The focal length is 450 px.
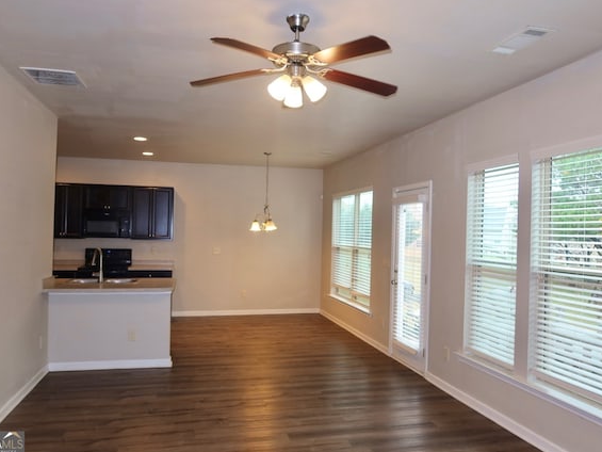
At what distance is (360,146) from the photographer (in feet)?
19.6

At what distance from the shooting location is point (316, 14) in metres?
2.36

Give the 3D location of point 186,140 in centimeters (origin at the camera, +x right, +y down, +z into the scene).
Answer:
(-144, -109, 565)

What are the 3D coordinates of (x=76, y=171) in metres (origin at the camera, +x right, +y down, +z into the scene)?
(-3.61, -0.88, 7.15)

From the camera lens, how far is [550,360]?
10.4ft

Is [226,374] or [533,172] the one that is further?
[226,374]

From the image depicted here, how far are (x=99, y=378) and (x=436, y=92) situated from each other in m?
4.14

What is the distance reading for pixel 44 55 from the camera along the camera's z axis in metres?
3.02

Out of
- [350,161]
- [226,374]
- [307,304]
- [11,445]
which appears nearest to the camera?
[11,445]

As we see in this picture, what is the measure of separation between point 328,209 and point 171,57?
5.16m

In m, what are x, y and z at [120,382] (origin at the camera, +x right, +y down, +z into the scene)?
(-1.77, 1.53, 4.37)

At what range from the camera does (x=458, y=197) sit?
4.18 m

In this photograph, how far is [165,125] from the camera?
16.0 feet

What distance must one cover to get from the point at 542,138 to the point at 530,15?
1.12 metres

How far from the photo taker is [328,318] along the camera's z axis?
763 cm

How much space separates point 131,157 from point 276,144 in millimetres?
2640

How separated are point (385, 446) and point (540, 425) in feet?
3.63

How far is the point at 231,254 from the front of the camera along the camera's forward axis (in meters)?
7.79

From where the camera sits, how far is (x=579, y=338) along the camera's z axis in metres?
2.94

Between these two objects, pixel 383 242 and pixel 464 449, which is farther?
pixel 383 242

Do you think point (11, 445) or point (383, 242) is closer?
point (11, 445)

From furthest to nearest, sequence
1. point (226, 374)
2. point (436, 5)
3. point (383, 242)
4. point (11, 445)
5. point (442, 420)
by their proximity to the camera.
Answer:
point (383, 242) → point (226, 374) → point (442, 420) → point (11, 445) → point (436, 5)

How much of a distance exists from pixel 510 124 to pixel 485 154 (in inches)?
13.9
